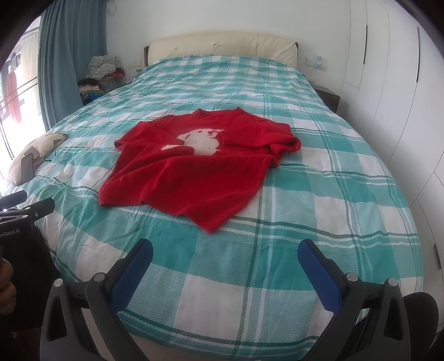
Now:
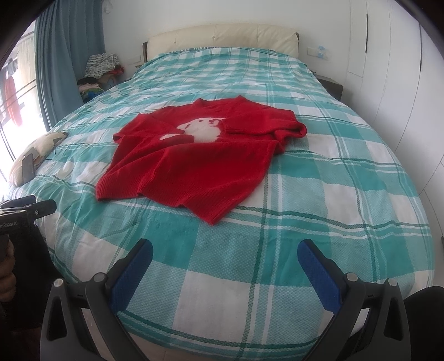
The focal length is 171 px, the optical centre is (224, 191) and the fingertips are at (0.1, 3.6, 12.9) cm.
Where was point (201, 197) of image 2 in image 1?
[200, 208]
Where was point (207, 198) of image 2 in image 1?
[206, 209]
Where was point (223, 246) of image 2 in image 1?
[220, 252]
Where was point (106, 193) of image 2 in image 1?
[109, 199]
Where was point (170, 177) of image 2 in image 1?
[171, 187]
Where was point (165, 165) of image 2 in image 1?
[166, 175]
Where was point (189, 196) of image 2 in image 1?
[189, 206]
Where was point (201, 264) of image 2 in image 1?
[199, 268]
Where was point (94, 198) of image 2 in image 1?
[97, 203]
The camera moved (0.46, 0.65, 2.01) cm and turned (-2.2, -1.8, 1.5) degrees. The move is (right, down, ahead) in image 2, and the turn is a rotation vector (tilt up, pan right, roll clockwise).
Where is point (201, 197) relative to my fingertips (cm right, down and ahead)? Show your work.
In image 1: (200, 208)
Lens distortion: small
With the camera's turn undone = (200, 208) rotated by (2.2, 1.8, -1.5) degrees = (206, 202)
Disparity in x = 206 - 201 = 5 px, too small to triangulate
Depth by eye ≈ 22.0 cm
Right of the camera = (x - centre x) · depth / focal length = (201 - 224) · 22.0 / 171 = -3.0 cm
Down from the camera = (y - centre y) · depth / focal length = (197 - 191) · 22.0 / 171 = 0.8 cm
From the fingertips = (right, down, depth) - fingertips = (-3.0, 0.8, 22.0) - (0.1, 3.6, 12.9) = (-3.1, -2.8, 9.1) cm
Between the fingers? no
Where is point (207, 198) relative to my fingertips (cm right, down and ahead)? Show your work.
In image 1: (206, 209)
Lens distortion: small
With the camera's turn undone = (206, 209) rotated by (2.2, 1.8, -1.5) degrees = (212, 203)
Disparity in x = 212 - 207 = 5 px, too small to triangulate
Depth by eye ≈ 22.0 cm
Right of the camera = (x - centre x) · depth / focal length = (207 - 224) · 22.0 / 171 = -2.2 cm
Down from the camera = (y - centre y) · depth / focal length = (198 - 191) · 22.0 / 171 = 0.9 cm
From the fingertips = (right, down, depth) - fingertips = (-2.2, 0.9, 22.0) - (0.1, 3.6, 12.9) = (-2.3, -2.7, 9.1) cm
Between the fingers? no
